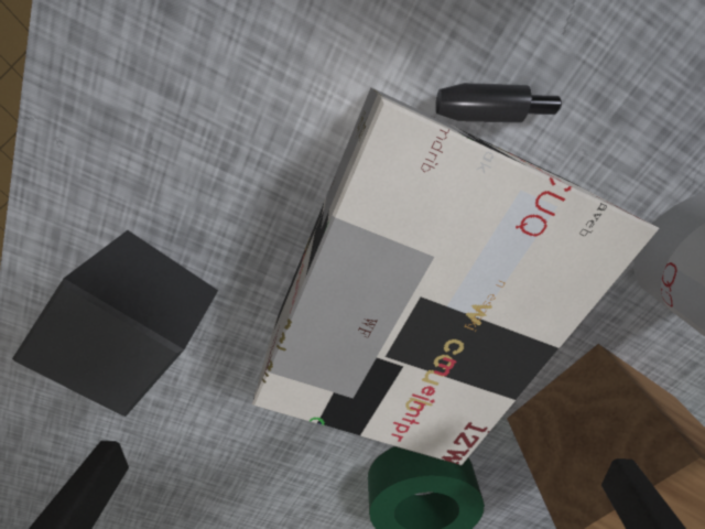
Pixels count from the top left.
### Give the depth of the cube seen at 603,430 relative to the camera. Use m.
0.148

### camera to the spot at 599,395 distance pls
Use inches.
6.2

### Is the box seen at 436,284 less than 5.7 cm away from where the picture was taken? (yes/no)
no

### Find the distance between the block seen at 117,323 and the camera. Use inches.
4.5

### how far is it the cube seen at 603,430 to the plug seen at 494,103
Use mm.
127

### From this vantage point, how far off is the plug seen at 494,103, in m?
0.114

